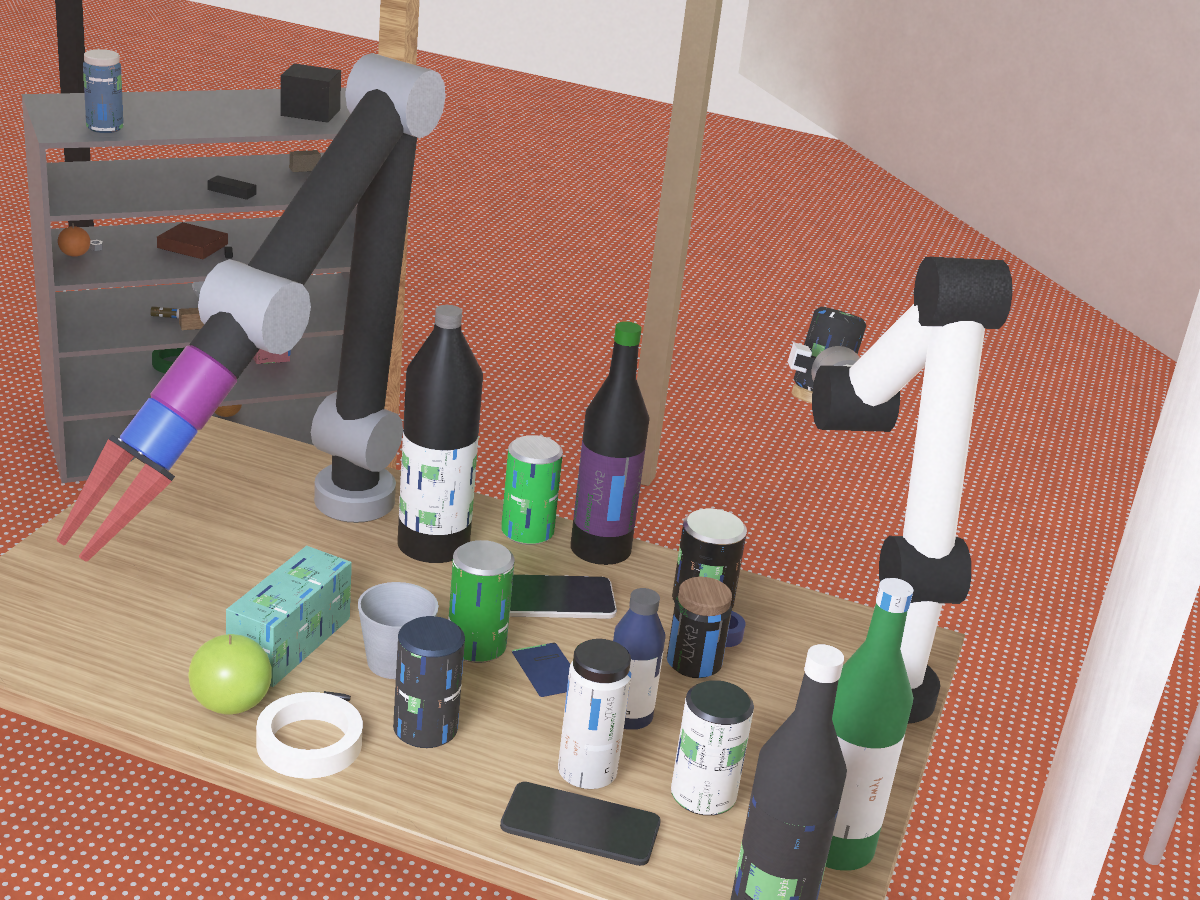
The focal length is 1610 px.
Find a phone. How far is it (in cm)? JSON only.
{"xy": [581, 823], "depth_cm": 154.4}
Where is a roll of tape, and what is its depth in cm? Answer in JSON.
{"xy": [315, 758], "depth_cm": 156.1}
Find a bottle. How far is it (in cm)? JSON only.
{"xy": [612, 458], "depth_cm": 188.3}
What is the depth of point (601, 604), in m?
1.867
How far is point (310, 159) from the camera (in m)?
3.440
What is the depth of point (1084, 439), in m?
4.059
